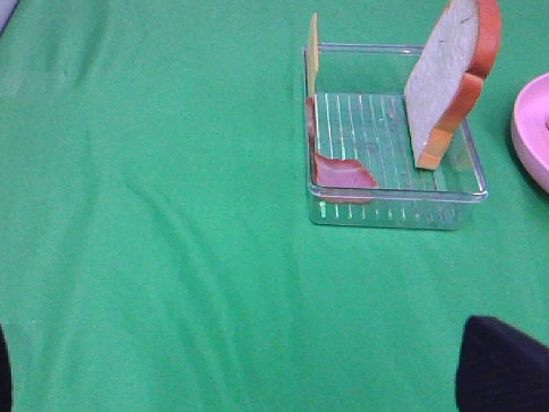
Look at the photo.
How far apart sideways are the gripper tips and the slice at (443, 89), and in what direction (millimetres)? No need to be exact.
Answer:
Maybe 177 mm right.
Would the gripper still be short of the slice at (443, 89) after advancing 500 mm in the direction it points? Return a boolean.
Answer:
False
